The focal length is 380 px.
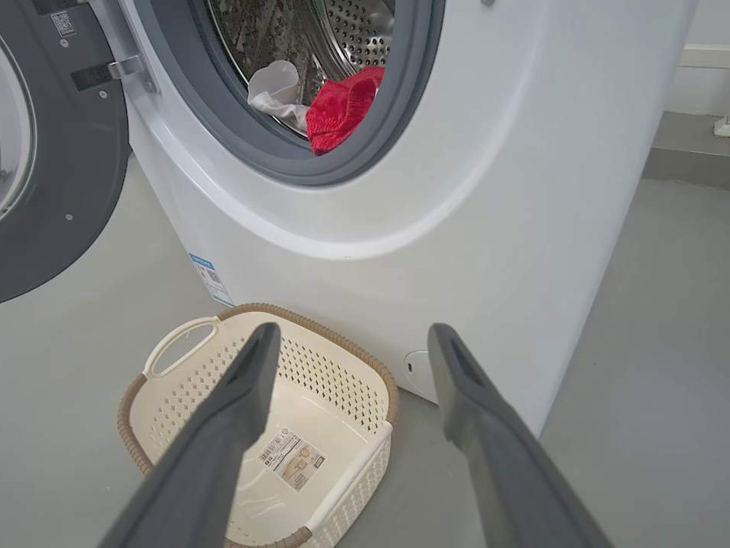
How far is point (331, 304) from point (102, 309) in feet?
2.02

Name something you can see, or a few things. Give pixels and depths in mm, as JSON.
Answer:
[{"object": "washing machine", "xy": [464, 189], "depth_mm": 280}, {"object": "cream basket", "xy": [282, 434], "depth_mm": 492}]

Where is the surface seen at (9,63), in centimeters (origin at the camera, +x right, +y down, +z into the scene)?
(-34.6, -20.7, 34.3)

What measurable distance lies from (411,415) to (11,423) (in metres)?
0.67

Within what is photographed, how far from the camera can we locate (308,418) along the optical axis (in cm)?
50.6

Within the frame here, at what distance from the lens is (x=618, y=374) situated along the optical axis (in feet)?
1.70

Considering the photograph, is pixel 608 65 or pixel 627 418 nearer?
pixel 608 65

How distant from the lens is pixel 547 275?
0.915ft

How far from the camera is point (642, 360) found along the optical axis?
53.2 cm

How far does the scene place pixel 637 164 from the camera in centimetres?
21.2

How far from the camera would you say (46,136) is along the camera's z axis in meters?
0.38

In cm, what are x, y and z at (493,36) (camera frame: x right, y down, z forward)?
(7.5, -13.8, 23.1)

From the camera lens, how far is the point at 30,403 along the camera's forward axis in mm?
587

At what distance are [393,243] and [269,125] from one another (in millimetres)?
226

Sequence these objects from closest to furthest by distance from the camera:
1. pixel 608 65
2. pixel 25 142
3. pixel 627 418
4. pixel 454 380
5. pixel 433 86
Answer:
pixel 454 380 < pixel 608 65 < pixel 433 86 < pixel 25 142 < pixel 627 418

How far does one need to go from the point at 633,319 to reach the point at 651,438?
8.12 inches

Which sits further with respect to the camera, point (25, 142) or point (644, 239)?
point (644, 239)

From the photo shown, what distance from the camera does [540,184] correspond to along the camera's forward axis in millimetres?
246
